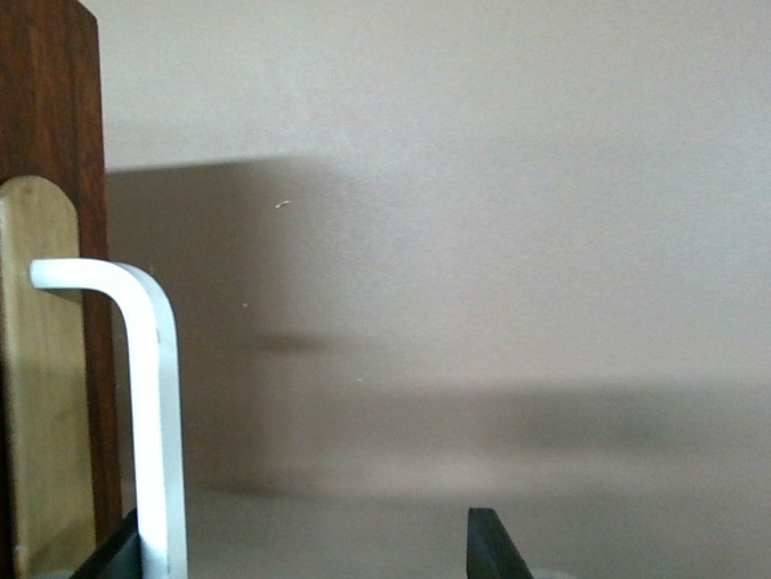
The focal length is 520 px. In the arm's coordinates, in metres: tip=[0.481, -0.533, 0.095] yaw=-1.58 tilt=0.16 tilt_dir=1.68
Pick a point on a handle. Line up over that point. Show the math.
Handle: pixel (160, 439)
Where the gripper would land: (360, 424)
Offset right in the picture ~ -0.028 m
Offset up in the picture ~ 0.039 m, ignoring height (the point only appears below the landing spot because of the viewpoint)
Picture right, in the arm's axes = (cos(yaw), sin(yaw)) = (cos(-1.58), sin(-1.58)) = (-0.009, -1.000)
Picture up, in the arm's axes = (-sin(yaw), cos(yaw)) = (1.000, -0.009)
Move = offset right * picture right + offset up * picture up = -0.028 * (-0.009, -1.000) + 0.039 * (1.000, -0.009) = (0.039, 0.028) m
Target = tip + move = (0.481, -0.533) + (0.039, 0.028) = (0.520, -0.505) m
Length of the move = sqrt(0.039**2 + 0.028**2) = 0.048 m
Lined up before the move (within 0.02 m)? 0.048 >= 0.02, so no
